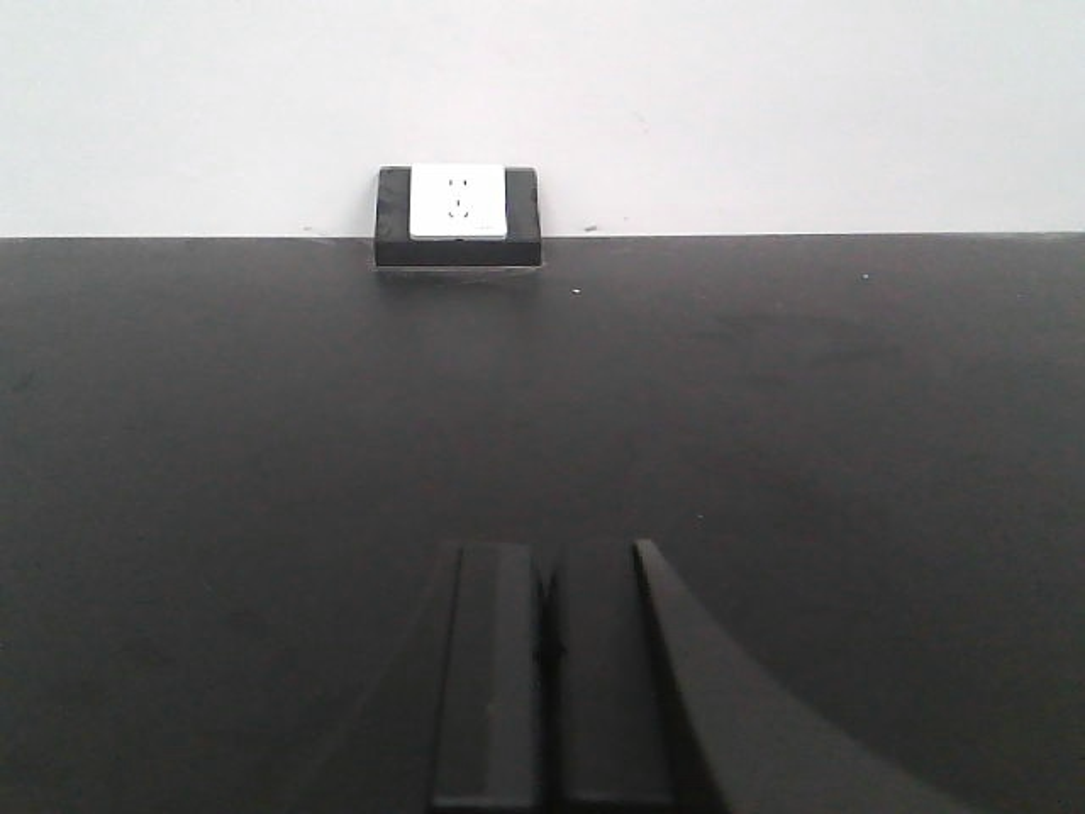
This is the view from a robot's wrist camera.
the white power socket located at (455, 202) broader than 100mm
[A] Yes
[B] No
[B] No
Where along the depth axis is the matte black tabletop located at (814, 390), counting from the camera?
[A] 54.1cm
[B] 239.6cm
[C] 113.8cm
[A] 54.1cm
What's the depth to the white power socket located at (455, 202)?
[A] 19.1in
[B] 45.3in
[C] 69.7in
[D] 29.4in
[D] 29.4in
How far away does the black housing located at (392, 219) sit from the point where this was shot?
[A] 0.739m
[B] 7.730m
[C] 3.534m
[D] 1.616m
[A] 0.739m
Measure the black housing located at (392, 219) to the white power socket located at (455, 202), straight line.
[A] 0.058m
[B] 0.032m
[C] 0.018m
[A] 0.058m
